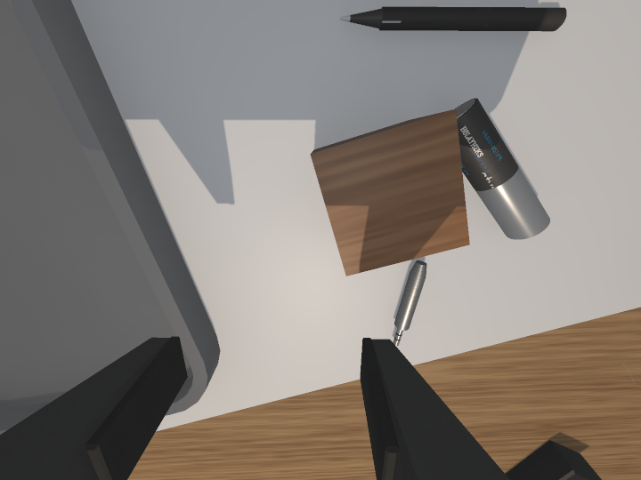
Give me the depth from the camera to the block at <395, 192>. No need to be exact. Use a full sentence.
The distance between the lens and the block at <395, 192> is 9 centimetres.
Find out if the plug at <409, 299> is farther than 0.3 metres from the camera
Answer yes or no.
no
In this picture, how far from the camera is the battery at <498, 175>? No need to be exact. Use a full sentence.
The distance between the lens and the battery at <498, 175> is 11 centimetres.
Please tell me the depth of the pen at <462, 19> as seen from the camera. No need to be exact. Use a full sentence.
From the viewpoint of this photo, the pen at <462, 19> is 10 centimetres away.
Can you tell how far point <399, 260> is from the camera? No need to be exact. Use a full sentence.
The estimated depth of point <399, 260> from the camera is 9 centimetres.
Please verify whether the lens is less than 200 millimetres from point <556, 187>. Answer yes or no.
yes
